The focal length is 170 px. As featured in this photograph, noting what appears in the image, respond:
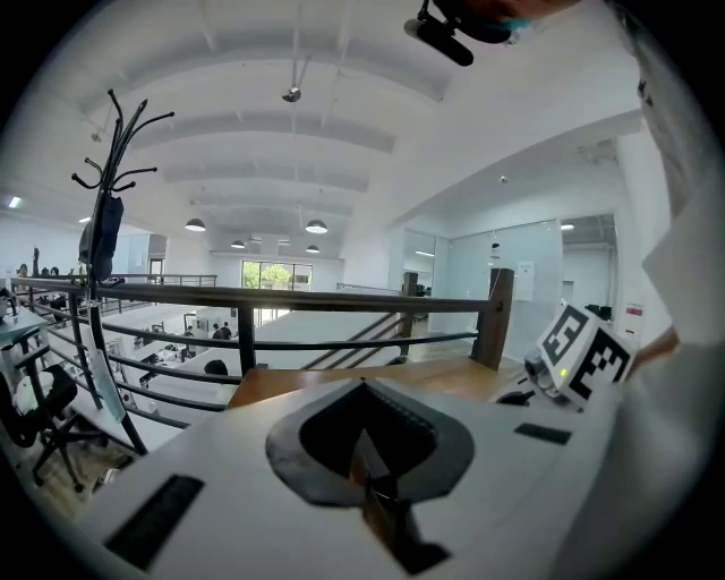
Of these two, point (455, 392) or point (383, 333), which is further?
point (383, 333)

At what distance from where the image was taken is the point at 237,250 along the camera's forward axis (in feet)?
18.10

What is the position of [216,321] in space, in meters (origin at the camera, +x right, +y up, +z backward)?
(-5.934, -1.116, -5.674)

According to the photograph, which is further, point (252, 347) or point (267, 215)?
point (267, 215)

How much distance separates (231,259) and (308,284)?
320.7 centimetres

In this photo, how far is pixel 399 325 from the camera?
8.622ft

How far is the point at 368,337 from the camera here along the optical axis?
242.6 cm

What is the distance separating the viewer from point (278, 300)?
0.64 m

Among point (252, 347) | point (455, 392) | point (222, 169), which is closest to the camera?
point (455, 392)

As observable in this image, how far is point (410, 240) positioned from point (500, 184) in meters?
2.23

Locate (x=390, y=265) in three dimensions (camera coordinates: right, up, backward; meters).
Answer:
(0.575, 0.600, -3.600)

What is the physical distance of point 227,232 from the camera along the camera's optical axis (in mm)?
5322

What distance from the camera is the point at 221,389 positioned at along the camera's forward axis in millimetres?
774

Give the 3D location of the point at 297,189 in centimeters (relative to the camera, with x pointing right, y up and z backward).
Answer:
(-188.0, 297.3, -427.8)

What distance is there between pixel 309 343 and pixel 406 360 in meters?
2.19

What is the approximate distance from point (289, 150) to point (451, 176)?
3.44 metres

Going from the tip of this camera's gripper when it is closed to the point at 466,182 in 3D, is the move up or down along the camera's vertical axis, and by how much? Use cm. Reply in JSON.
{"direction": "up", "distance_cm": 122.6}

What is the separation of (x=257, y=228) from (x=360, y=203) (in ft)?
12.93

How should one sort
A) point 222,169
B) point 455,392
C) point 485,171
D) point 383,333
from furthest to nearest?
point 222,169 > point 383,333 > point 485,171 > point 455,392

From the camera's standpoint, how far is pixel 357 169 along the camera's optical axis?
143.34 inches

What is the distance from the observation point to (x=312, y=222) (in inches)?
153.55

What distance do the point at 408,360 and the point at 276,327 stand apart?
201.0cm

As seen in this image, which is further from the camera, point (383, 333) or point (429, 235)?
point (429, 235)

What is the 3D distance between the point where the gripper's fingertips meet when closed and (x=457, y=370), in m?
0.76

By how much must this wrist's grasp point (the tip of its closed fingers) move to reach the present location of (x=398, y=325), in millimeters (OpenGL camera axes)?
(536, -448, -2508)

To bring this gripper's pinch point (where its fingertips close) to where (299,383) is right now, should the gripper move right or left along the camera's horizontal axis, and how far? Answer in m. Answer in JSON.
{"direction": "left", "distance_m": 0.224}

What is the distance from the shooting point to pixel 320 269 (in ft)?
19.68
